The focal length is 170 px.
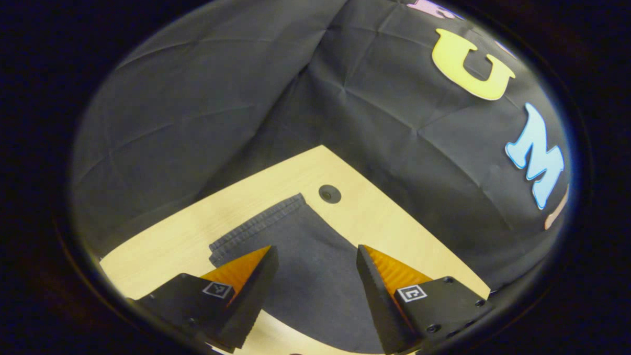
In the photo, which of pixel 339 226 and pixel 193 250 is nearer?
pixel 193 250

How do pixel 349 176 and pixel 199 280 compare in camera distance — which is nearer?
pixel 199 280

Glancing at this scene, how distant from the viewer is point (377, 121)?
575 mm

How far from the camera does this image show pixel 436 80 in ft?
1.152

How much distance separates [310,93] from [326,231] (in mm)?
774

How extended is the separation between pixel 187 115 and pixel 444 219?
1.052 m

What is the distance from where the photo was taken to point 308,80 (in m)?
0.743

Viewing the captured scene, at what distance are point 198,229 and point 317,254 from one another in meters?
0.226

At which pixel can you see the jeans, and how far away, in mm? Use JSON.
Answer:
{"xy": [294, 251], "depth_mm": 264}

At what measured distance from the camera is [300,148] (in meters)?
0.945

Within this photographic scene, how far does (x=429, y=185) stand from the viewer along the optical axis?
1.611 feet

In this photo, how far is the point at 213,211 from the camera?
0.875 ft

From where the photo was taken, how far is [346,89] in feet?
2.039

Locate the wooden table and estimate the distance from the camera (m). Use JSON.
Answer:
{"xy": [379, 219], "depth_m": 0.372}

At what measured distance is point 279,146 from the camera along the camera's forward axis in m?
1.057

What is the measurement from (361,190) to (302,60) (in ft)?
2.659

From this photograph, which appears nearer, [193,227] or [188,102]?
[193,227]

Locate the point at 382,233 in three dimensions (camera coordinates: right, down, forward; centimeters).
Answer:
(15.6, 14.7, 34.4)

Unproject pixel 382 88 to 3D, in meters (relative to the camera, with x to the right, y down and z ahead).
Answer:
(0.254, -0.386, 0.513)
